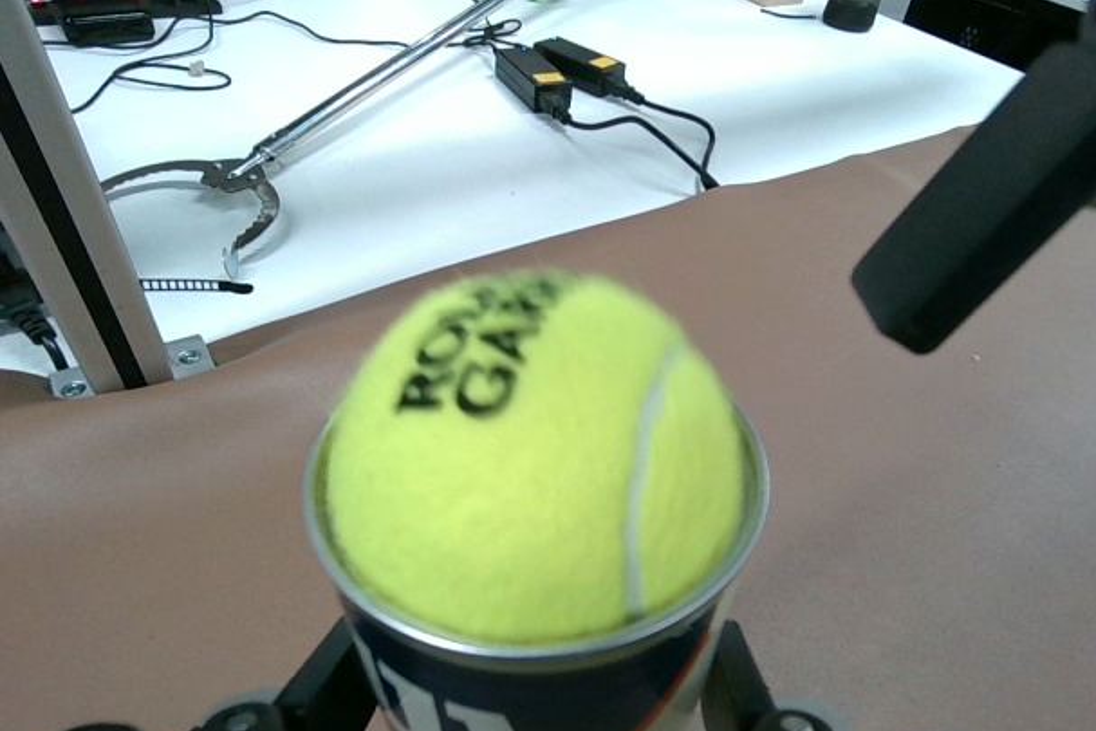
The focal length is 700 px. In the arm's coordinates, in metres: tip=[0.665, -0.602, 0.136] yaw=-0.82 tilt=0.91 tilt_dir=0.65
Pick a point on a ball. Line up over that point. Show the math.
Ball: at (535, 470)
Where the gripper would land: (539, 674)
Error right in the picture ≈ -0.007 m
Error up in the picture ≈ -0.013 m, ignoring height (the point only appears above the landing spot because of the viewpoint)
Picture right, in the arm's axes = (cos(yaw), sin(yaw)) = (cos(-0.82), sin(-0.82)) = (0.682, -0.731)
Picture up, in the arm's axes = (-sin(yaw), cos(yaw)) = (0.731, 0.682)
Move = error right · picture right + error up · picture up = -0.007 · (0.682, -0.731) + (-0.013) · (0.731, 0.682) = (-0.014, -0.004) m
Target = tip + move = (0.665, -0.602) + (-0.014, -0.004) = (0.651, -0.606) m
Distance to move = √((-0.014)² + (-0.004)²) = 0.015 m
Lined up to begin with (within 0.02 m)? 0.015 < 0.02, so yes
